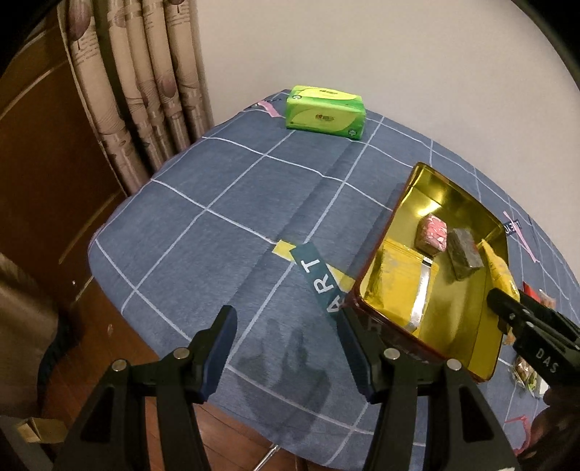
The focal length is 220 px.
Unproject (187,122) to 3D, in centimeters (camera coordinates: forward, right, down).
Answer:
(66.3, -36.1, -46.7)

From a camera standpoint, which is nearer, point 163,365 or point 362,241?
point 163,365

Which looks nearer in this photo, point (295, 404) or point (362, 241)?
point (295, 404)

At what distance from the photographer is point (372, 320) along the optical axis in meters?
0.154

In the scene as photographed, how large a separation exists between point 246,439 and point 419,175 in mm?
798

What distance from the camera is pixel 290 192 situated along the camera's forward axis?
0.268 m

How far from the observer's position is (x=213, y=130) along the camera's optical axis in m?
0.349

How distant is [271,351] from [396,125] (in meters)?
0.500

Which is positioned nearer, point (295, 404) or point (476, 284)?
point (295, 404)

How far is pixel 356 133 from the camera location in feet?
1.086

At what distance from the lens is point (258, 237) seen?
0.233 meters

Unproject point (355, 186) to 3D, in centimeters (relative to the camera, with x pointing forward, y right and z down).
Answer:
(27.8, 9.2, -8.5)

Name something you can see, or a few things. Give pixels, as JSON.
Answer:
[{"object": "tin", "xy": [406, 203]}]

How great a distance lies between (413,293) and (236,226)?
7.69 inches

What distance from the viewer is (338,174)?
28.9cm

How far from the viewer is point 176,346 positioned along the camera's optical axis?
0.562ft

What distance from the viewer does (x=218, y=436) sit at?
50.0 centimetres

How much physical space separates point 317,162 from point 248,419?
32.0 cm
